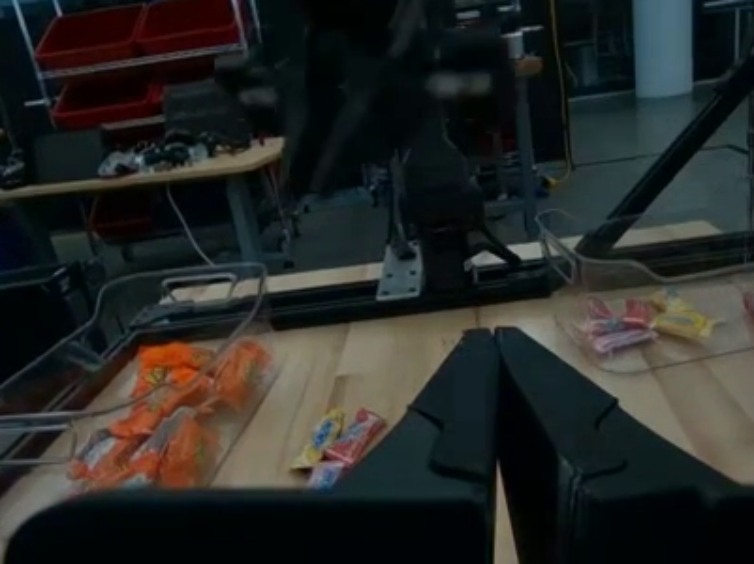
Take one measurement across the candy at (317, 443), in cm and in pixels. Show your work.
Physical size ≈ 5.5 cm
Opposite edges: (300, 469), (341, 410)
Apparent size = √((341 − 300)² + (469 − 410)²) = 72 px
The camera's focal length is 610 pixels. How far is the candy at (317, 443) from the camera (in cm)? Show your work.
Distance from the camera = focal length × physical size / apparent size = 610 × 5.5 / 72 = 46.6 cm
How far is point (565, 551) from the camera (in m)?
0.065
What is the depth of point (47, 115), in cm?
341.9
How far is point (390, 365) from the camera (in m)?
0.579
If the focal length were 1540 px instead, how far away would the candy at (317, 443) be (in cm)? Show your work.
Distance from the camera = focal length × physical size / apparent size = 1540 × 5.5 / 72 = 117.6 cm
